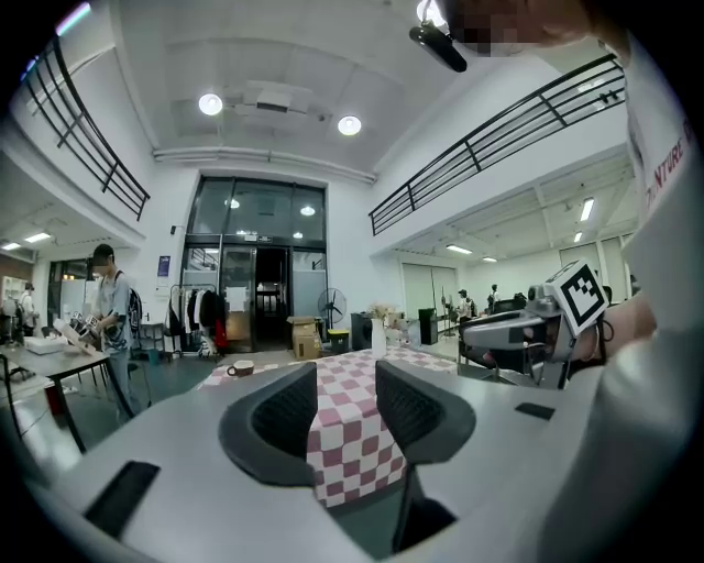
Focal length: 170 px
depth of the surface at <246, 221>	366.9 centimetres
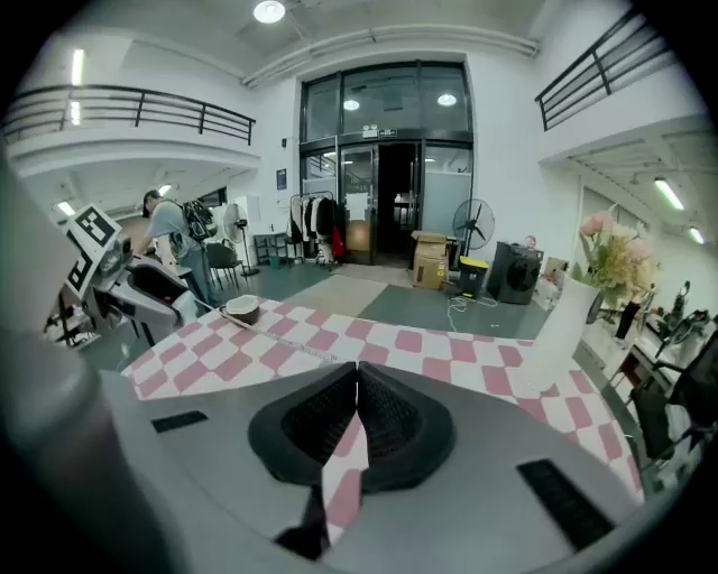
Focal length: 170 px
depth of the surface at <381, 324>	48.4 centimetres
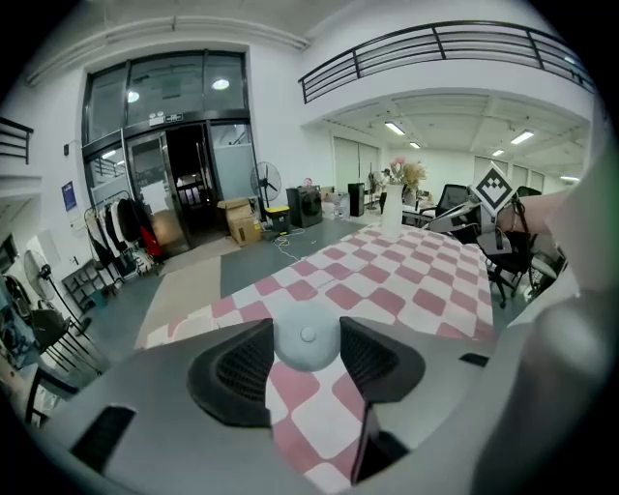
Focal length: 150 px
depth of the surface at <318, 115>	257.0 centimetres
